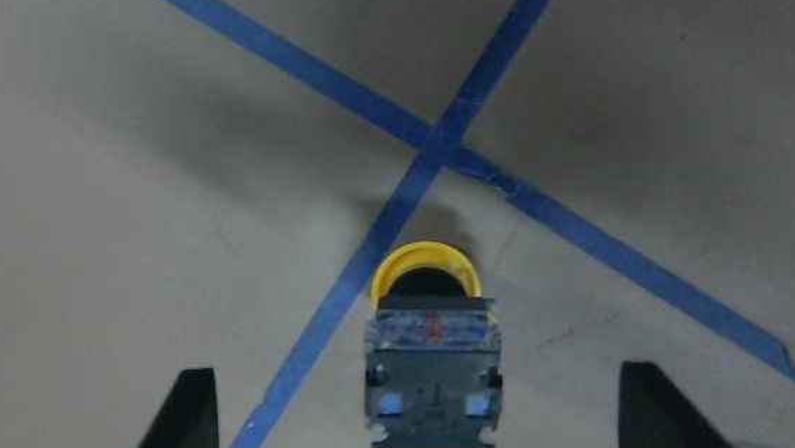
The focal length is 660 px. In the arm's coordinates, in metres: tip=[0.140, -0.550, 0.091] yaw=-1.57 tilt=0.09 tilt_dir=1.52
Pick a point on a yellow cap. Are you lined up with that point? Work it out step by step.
Yellow cap: pixel (419, 254)
Where the gripper would land: (414, 356)
Offset right in the picture ~ 0.001 m
Offset up in the picture ~ 0.009 m
Picture right, in the arm's axes = (cos(yaw), sin(yaw)) = (cos(-1.57), sin(-1.57)) = (0.001, -1.000)
Picture up, in the arm's axes = (-sin(yaw), cos(yaw)) = (1.000, 0.001)
Move = offset right * picture right + offset up * picture up = 0.001 * (0.001, -1.000) + 0.009 * (1.000, 0.001) = (0.009, -0.001) m
Target = tip + move = (0.140, -0.550) + (0.009, -0.001) = (0.149, -0.551) m
Distance to move = sqrt(0.009**2 + (-0.001)**2) = 0.009 m
Lined up (within 0.02 m)? 0.009 < 0.02, so yes
